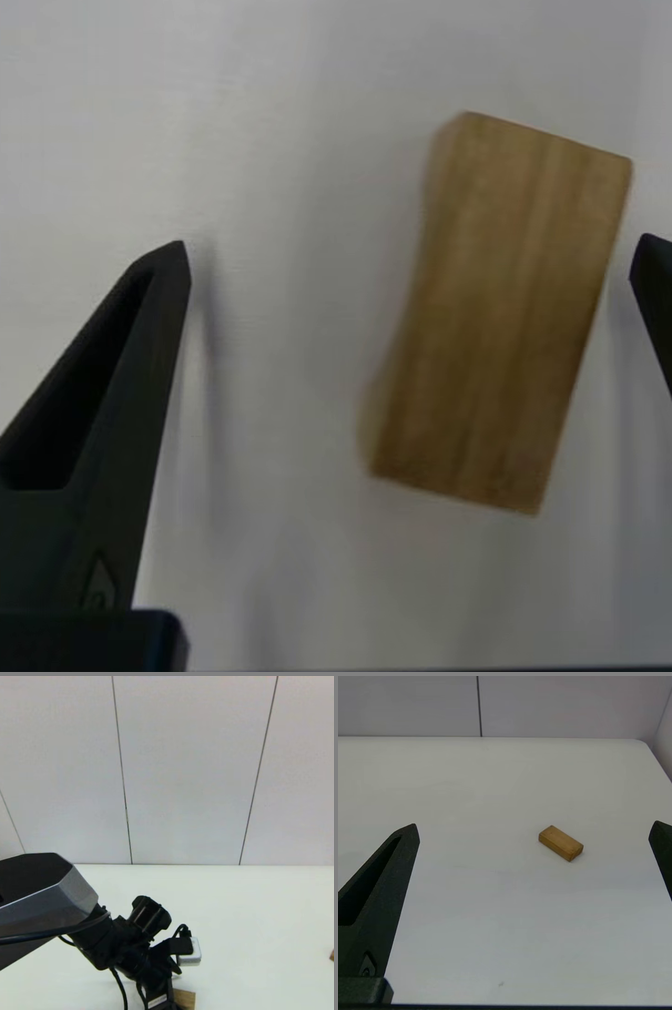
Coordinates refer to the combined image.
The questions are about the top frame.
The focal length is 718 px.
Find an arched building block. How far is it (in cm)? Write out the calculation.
Position in the image: (500, 313)
Edge pixels: (448, 496), (539, 130)
Span in the image = √((539 - 448)² + (496 - 130)²) = 377 px
Real span ≈ 6.0 cm
Distance from the camera = focal length · real span / span in the image = 718 · 6.0 / 377 = 11.4 cm
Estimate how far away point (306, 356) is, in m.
0.133
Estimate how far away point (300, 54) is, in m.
0.129
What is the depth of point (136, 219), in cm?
12.8
